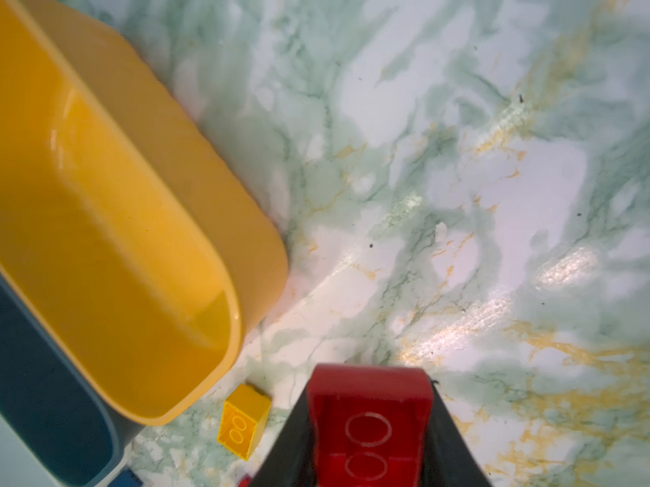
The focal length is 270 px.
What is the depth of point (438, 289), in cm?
16.4
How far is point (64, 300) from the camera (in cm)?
19.1
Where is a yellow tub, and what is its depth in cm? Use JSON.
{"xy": [117, 224], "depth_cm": 22.8}
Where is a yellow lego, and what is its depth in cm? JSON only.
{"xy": [247, 406], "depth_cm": 21.5}
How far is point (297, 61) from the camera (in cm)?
15.6
